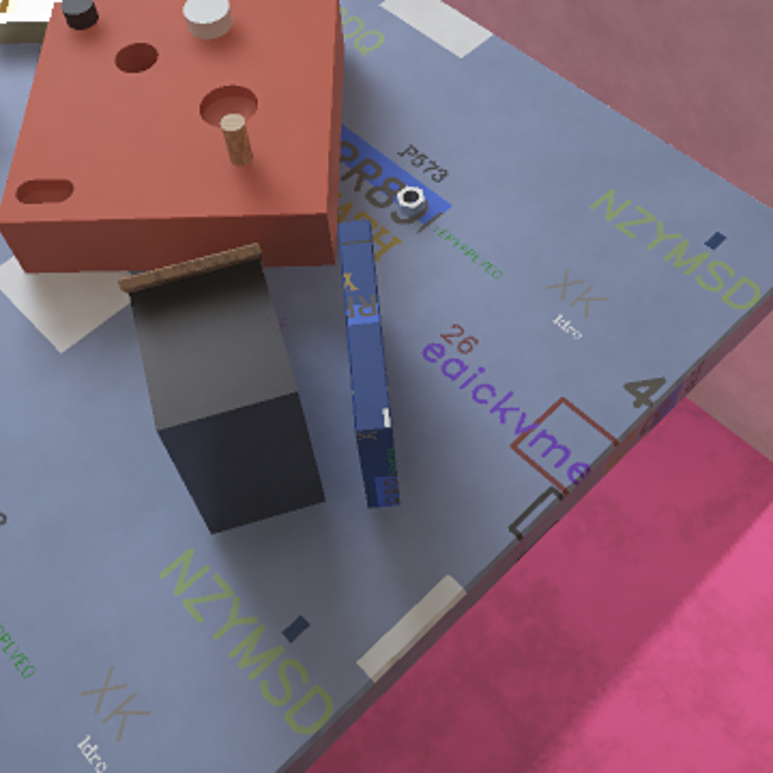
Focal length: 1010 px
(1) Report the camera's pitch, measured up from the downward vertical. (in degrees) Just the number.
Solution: 31
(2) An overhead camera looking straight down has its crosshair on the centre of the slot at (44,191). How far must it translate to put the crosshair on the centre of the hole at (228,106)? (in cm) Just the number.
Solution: 10.0
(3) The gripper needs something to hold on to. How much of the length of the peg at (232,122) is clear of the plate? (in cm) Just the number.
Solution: 2.3
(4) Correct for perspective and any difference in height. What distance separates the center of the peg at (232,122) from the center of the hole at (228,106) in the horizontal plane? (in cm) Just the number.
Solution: 3.6
